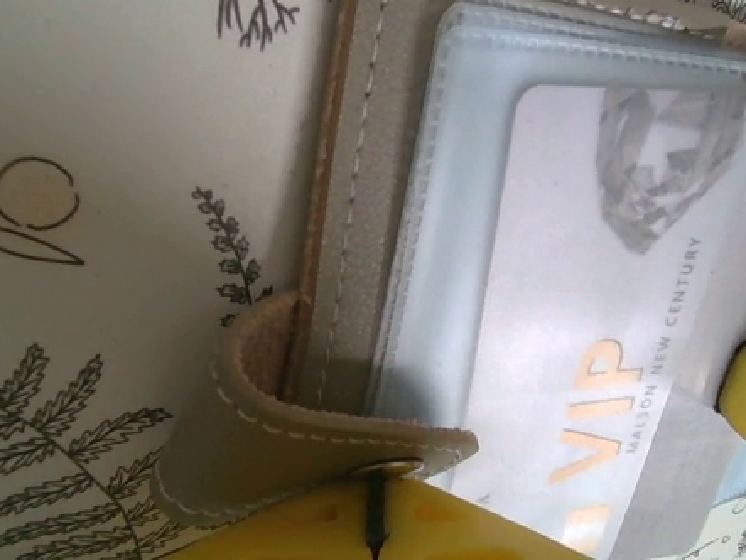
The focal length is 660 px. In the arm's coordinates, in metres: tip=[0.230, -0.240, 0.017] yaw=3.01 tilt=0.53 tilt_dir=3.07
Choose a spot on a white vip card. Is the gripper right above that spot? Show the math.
White vip card: at (660, 218)
Going straight down, the gripper lands at: (352, 486)
Offset right in the picture ≈ 0.045 m
Offset up in the picture ≈ 0.037 m
Picture right, in the arm's axes = (cos(yaw), sin(yaw)) = (cos(3.01), sin(3.01)) = (-0.991, 0.131)
Picture up, in the arm's axes = (-sin(yaw), cos(yaw)) = (-0.131, -0.991)
Move = offset right · picture right + offset up · picture up = 0.045 · (-0.991, 0.131) + 0.037 · (-0.131, -0.991) = (-0.049, -0.031) m
Goal = tip + move = (0.230, -0.240) + (-0.049, -0.031) = (0.181, -0.271) m
Length of the move = √((-0.049)² + (-0.031)²) = 0.058 m
Lined up (within 0.02 m)? 0.058 ≥ 0.02, so no
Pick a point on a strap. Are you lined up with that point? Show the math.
Strap: at (243, 447)
Going straight down, the gripper lands at: (352, 486)
Offset right in the picture ≈ -0.019 m
Offset up in the picture ≈ 0.022 m
Picture right, in the arm's axes = (cos(yaw), sin(yaw)) = (cos(3.01), sin(3.01)) = (-0.991, 0.131)
Picture up, in the arm's axes = (-sin(yaw), cos(yaw)) = (-0.131, -0.991)
Move = offset right · picture right + offset up · picture up = -0.019 · (-0.991, 0.131) + 0.022 · (-0.131, -0.991) = (0.016, -0.024) m
Goal = tip + move = (0.230, -0.240) + (0.016, -0.024) = (0.246, -0.264) m
Length of the move = √(0.016² + (-0.024)²) = 0.029 m
Lined up (within 0.02 m)? 0.029 ≥ 0.02, so no
